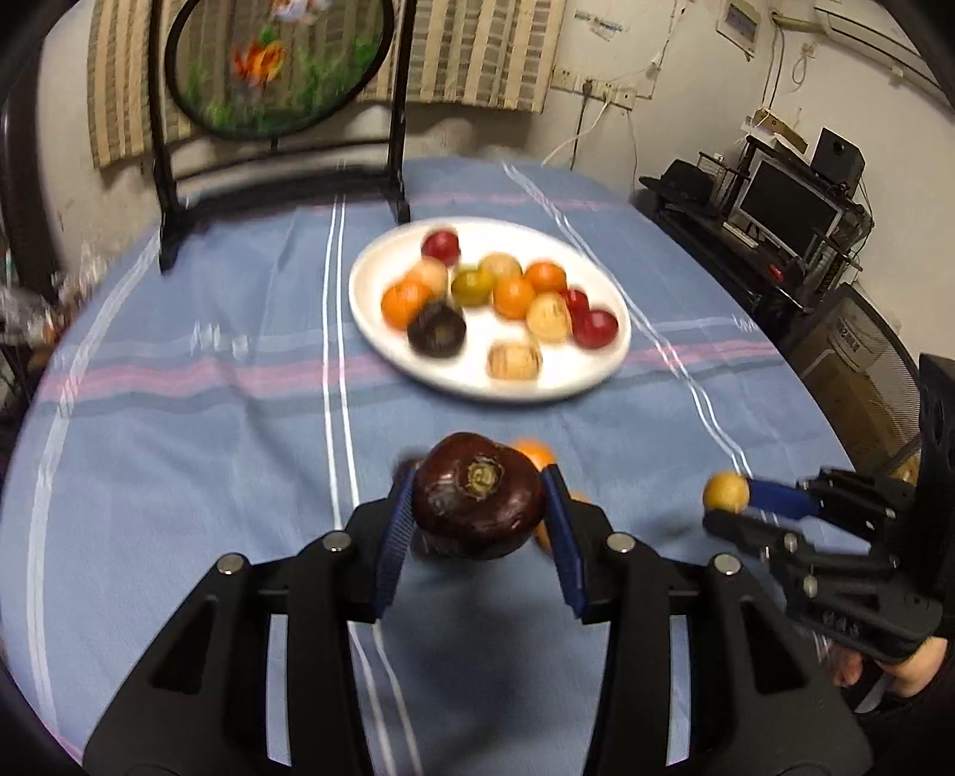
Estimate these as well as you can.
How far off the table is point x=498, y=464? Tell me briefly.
Its height is 113 millimeters.
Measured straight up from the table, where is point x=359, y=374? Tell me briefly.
It's 0 millimeters up.
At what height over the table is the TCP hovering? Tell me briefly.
The drop is 92 millimeters.
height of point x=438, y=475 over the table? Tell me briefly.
It's 108 millimeters up.
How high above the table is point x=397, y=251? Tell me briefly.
Its height is 18 millimeters.
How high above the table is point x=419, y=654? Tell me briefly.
Its height is 0 millimeters.
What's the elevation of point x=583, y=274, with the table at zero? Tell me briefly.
It's 15 millimeters up.
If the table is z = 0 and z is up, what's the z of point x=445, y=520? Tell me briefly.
It's 107 millimeters up.
